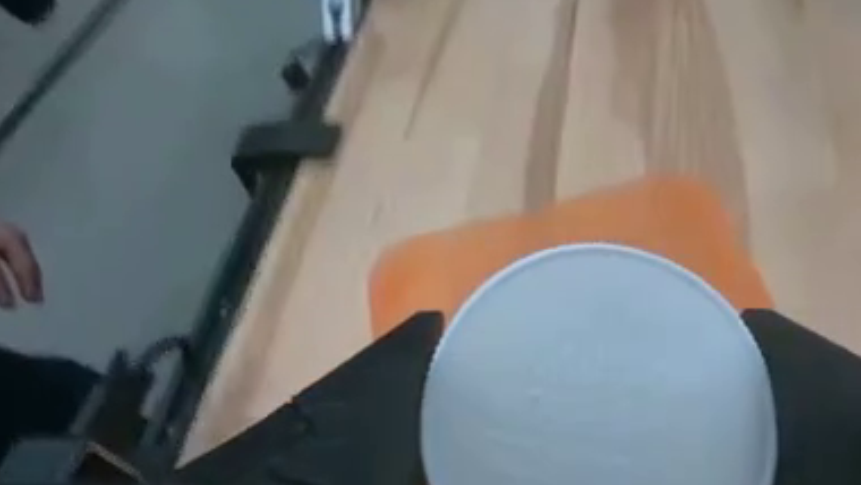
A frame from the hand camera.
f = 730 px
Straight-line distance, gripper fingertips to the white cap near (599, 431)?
Around 2.5 cm
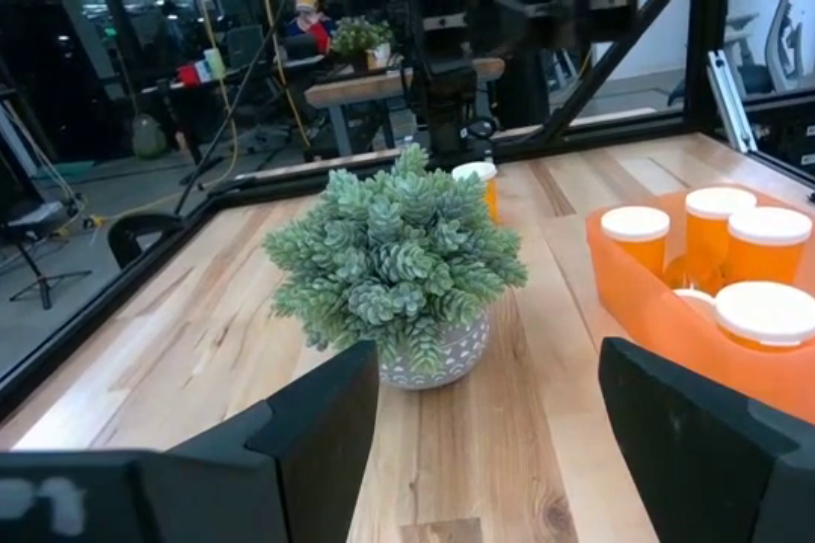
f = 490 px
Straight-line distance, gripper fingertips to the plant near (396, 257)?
Around 15.4 cm
